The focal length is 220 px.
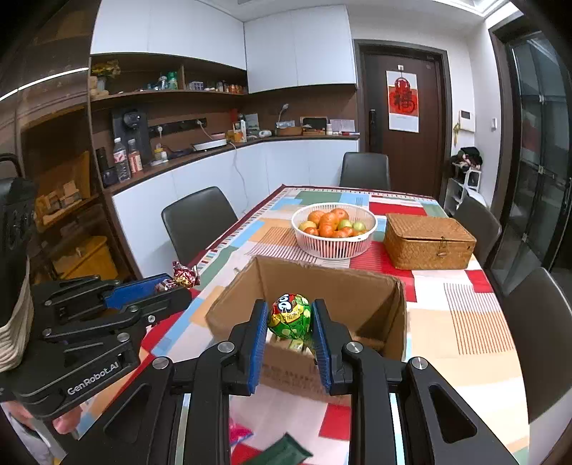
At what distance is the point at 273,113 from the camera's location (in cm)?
200.0

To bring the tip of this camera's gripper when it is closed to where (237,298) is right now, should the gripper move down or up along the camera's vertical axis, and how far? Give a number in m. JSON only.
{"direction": "down", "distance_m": 0.040}

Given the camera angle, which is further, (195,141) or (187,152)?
(195,141)

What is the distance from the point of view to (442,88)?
4.471ft

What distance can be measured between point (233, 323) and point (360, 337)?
8.66 inches

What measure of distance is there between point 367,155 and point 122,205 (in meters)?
1.645

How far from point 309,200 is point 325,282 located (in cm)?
72.8

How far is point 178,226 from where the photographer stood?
33.08 inches

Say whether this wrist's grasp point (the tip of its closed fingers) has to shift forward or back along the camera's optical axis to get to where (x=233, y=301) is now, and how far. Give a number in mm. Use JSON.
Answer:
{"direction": "forward", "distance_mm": 168}

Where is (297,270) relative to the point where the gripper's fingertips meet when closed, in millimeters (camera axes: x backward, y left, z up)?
(-202, -11, 0)

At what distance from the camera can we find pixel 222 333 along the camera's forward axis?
0.236 m

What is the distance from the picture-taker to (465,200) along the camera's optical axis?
723mm

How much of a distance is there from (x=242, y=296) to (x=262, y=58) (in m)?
2.136

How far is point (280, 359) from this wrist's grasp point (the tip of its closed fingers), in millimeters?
125

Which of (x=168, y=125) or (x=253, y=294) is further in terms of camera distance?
(x=168, y=125)

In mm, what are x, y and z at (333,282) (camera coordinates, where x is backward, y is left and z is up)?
(-318, -64, -53)

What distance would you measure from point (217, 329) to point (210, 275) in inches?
13.52

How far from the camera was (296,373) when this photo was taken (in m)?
0.225

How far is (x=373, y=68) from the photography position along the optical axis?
1574 millimetres

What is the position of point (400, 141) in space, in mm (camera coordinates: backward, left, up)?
(-1900, -1165, 1098)

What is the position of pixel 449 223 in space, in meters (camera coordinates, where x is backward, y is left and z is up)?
(-0.529, -0.480, 0.070)

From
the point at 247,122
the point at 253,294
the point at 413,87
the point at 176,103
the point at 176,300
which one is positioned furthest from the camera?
the point at 247,122

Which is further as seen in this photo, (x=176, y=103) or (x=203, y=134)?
(x=203, y=134)

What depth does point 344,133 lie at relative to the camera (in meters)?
1.788

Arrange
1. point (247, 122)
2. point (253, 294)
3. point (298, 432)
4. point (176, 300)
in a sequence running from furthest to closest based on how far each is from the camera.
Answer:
point (247, 122)
point (253, 294)
point (298, 432)
point (176, 300)

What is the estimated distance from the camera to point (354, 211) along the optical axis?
0.706 metres

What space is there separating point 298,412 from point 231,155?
63.40 inches
